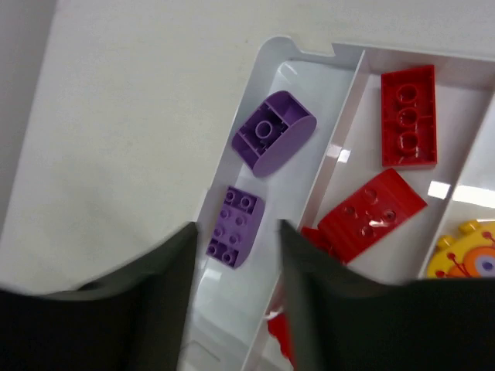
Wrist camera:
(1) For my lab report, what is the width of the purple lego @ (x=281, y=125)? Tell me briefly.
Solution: Around 60 millimeters across.
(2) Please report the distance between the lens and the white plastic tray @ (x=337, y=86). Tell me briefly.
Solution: About 242 millimeters.
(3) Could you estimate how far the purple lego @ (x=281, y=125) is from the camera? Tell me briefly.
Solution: That's 222 millimeters.
